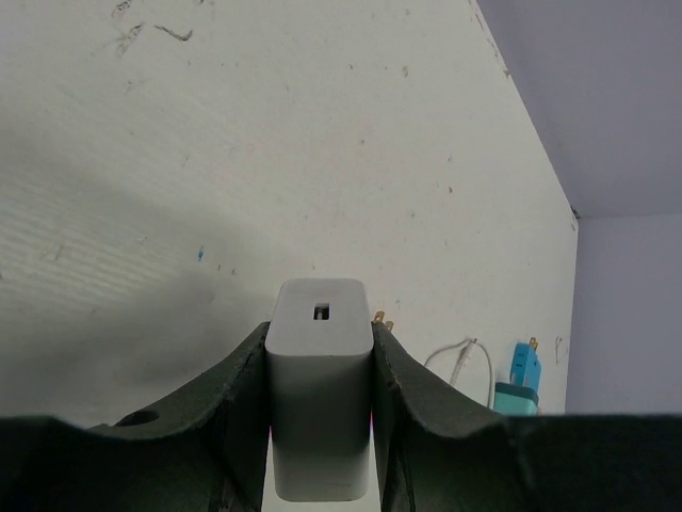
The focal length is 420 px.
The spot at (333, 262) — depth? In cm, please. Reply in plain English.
The spot at (333, 262) is at a depth of 24.3 centimeters.
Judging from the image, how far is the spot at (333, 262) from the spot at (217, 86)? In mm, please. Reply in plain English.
As the crow flies, the spot at (333, 262) to the spot at (217, 86) is 110 millimeters.
